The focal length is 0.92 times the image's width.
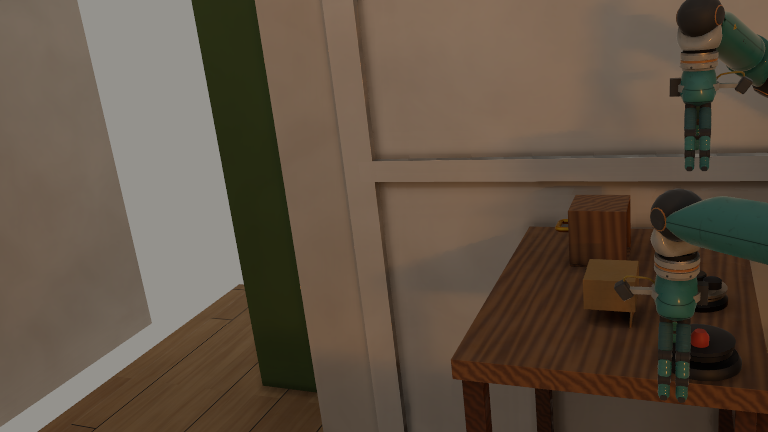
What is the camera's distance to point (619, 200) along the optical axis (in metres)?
1.56

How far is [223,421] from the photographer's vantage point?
8.501 feet

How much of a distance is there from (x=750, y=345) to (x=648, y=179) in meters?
0.60

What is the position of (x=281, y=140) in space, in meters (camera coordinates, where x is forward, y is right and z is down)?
(2.111, -0.304, -0.224)

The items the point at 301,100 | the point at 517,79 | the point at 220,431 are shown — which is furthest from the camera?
the point at 220,431

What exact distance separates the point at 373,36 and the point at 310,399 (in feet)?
4.69

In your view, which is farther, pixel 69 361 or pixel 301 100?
pixel 69 361

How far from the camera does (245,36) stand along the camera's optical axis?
2329 mm

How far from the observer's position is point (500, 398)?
208.3 cm

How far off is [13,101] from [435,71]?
181.8 centimetres

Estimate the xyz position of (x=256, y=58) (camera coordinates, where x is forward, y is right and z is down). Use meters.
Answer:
(2.340, -0.420, -0.518)

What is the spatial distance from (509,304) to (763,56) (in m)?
0.66

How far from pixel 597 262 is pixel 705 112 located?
0.33m

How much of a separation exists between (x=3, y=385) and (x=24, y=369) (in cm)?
10.3

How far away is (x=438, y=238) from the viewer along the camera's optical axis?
1991mm

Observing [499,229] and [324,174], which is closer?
[499,229]

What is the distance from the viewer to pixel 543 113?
5.803 feet

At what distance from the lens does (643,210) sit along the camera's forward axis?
175.3cm

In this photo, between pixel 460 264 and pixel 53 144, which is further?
pixel 53 144

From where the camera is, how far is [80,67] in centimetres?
305.6

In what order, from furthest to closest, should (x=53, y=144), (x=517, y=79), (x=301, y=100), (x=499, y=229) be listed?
(x=53, y=144)
(x=301, y=100)
(x=499, y=229)
(x=517, y=79)

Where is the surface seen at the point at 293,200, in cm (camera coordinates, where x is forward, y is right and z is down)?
(216.4, -27.5, -4.7)

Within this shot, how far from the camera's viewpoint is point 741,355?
1.15m
